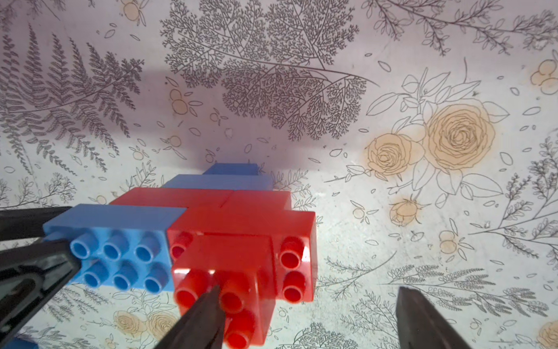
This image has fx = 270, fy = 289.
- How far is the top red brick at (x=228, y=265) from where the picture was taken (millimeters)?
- ~100 mm
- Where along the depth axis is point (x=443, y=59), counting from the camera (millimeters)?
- ~136 mm
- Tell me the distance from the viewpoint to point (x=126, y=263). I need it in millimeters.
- ~132 mm
